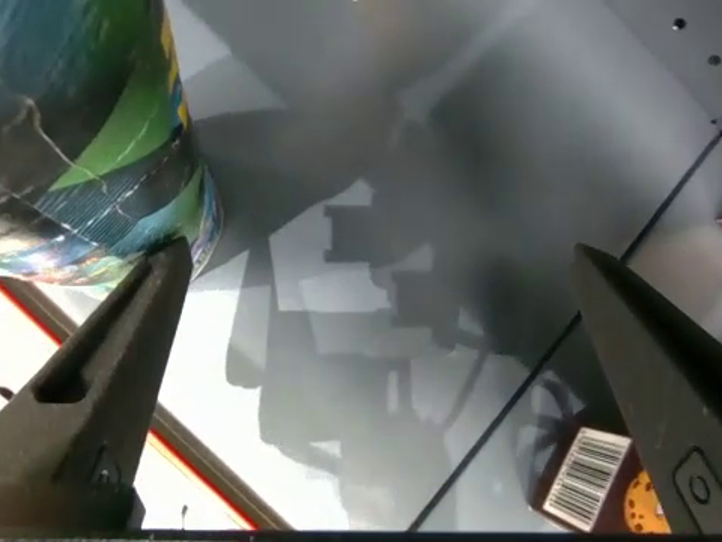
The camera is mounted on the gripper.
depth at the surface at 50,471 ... 65 mm
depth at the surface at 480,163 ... 226 mm
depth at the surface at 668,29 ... 241 mm
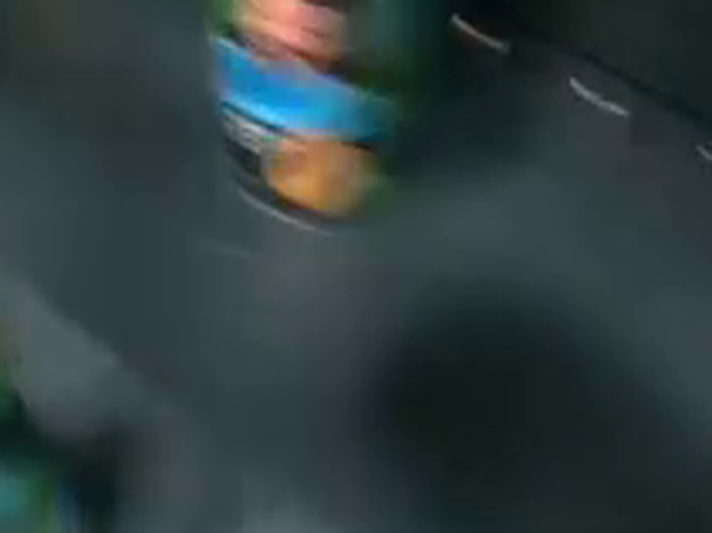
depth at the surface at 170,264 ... 397 mm
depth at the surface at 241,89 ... 368 mm
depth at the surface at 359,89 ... 348 mm
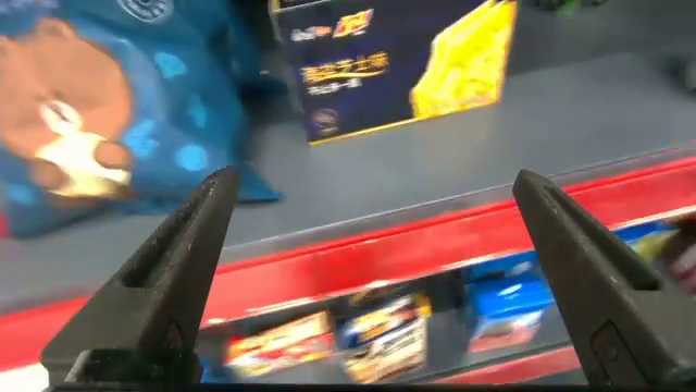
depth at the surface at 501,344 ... 571 mm
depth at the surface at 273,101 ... 346 mm
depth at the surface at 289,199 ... 261 mm
